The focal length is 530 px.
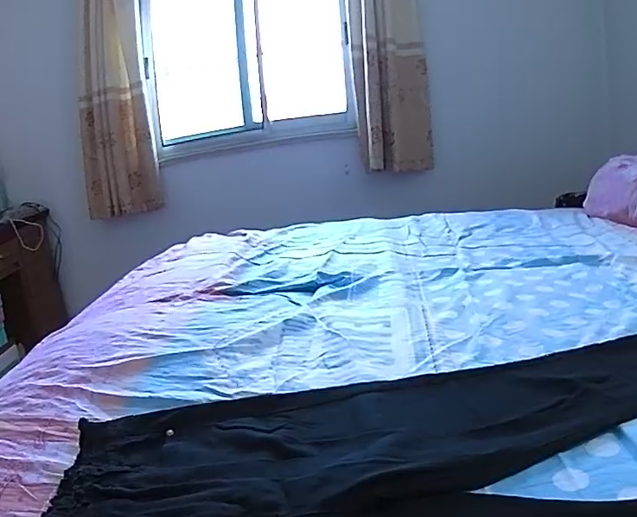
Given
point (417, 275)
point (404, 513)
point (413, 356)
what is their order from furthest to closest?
point (417, 275), point (413, 356), point (404, 513)

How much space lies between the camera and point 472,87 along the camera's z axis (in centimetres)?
236.2

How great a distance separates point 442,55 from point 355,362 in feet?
6.856

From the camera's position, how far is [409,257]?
112.1 cm

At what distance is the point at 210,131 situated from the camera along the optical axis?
2542 mm

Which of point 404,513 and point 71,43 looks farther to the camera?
point 71,43

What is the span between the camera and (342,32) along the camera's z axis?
239.8cm

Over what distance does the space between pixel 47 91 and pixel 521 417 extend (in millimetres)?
2743

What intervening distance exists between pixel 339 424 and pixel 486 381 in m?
0.174

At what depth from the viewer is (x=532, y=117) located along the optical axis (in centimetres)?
236.8

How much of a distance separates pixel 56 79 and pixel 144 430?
2.496m

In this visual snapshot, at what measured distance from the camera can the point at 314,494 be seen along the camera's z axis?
37.2cm

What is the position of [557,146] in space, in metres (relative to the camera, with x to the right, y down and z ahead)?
(1.131, -0.601, 2.381)

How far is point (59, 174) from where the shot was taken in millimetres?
2487

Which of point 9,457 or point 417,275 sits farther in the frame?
point 417,275

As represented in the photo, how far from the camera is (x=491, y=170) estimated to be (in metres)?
2.426

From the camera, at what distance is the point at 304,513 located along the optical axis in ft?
1.166

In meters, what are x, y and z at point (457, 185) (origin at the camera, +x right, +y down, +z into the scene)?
(0.645, -0.360, 2.450)

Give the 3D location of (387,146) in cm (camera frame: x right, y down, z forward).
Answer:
(29.2, -50.7, 231.6)

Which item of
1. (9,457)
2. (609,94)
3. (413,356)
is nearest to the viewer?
(9,457)

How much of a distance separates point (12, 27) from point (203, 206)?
61.96 inches

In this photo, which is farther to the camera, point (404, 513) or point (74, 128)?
point (74, 128)

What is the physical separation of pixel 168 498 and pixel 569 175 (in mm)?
2498
